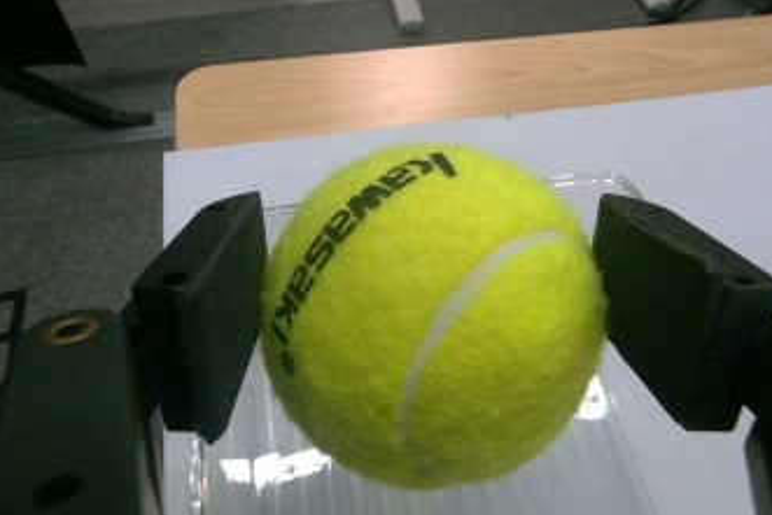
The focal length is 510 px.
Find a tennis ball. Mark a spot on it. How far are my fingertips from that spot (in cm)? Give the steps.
Where the fingertips would meet: at (418, 250), depth ~ 10.8 cm
Tennis ball: at (434, 301), depth ~ 6.7 cm
Forward = object depth - fingertip depth = 6.7 - 10.8 = -4.1 cm
Right of the fingertips ~ 0.0 cm
Down from the fingertips ~ 0.8 cm
Distance = sqrt(forward**2 + right**2 + down**2) = sqrt((-4.1)**2 + 0.0**2 + 0.8**2) = 4.2 cm
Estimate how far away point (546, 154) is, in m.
0.296
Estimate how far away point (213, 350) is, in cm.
7.8
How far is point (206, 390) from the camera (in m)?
0.077
